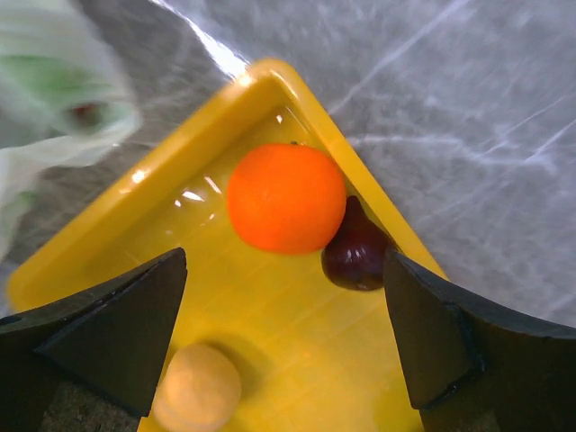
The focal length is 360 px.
Operator: Does the orange fruit located at 286,188 need to move down or up in the image so that it reaches the yellow tray located at 309,342?
A. up B. down
Robot: B.
Operator: To widen the gripper's gap from the yellow tray located at 309,342, is a move to the left or to the right needed?
A. right B. left
Robot: B.
Operator: Along the gripper's pointing axis, does a displacement of 30 mm bring the fingertips beyond the plane level with the orange fruit located at 286,188?
A. Yes B. No
Robot: B.
